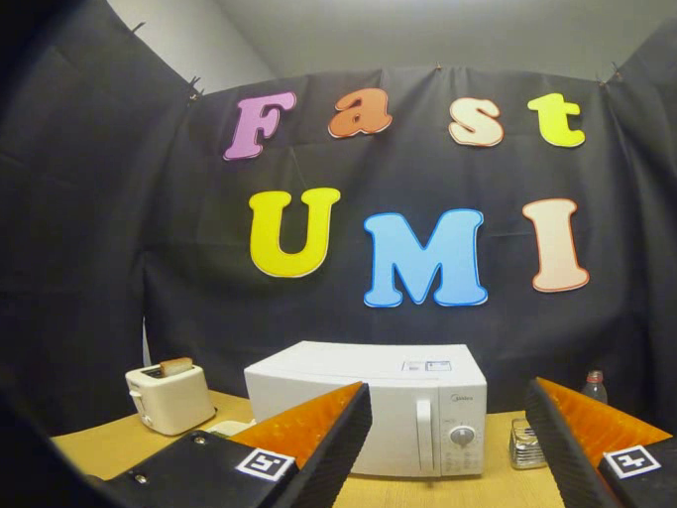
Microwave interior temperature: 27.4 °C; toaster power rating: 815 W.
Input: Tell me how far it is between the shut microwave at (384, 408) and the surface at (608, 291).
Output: 65.1 cm
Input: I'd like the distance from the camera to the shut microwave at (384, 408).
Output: 42.4 cm
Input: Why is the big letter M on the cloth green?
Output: The letter M isn't green; it's blue.
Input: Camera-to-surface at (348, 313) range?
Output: 91.1 cm
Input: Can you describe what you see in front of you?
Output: My two gripper fingers with orange inner parts point toward a tabletop holding household items, with a dark cloth hung behind it that has big colorful letters on it.
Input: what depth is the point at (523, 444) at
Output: 39.9 cm
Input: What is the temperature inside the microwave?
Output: The temperature inside the microwave is 27.4 °C.
